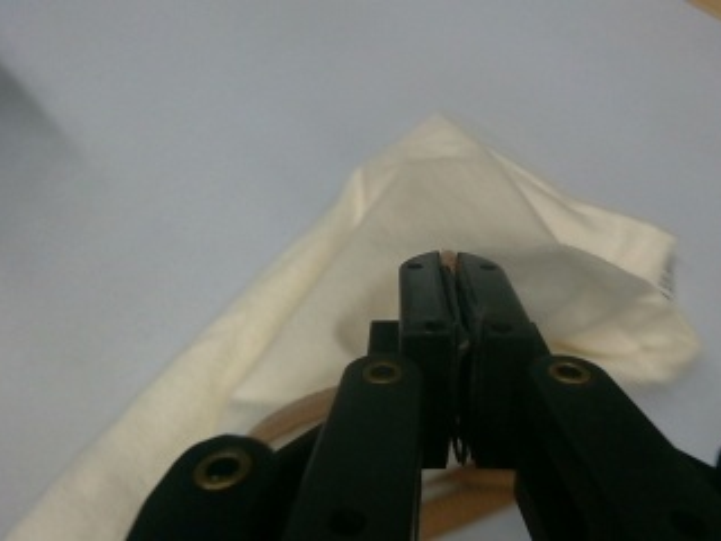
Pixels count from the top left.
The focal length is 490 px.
Of pixel [620, 127] and pixel [185, 336], nearest the camera position is pixel [185, 336].
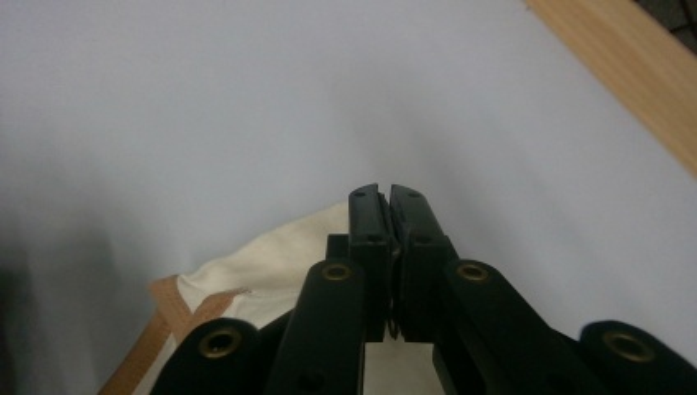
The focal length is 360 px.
Of pixel [612, 129] and pixel [53, 274], nearest the camera position is pixel [53, 274].
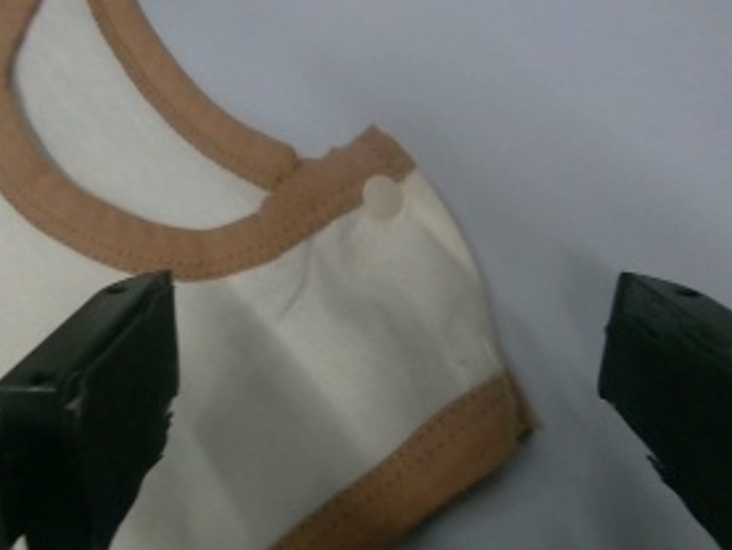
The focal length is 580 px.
Of pixel [550, 487] and pixel [107, 292], nearest the camera position is pixel [107, 292].
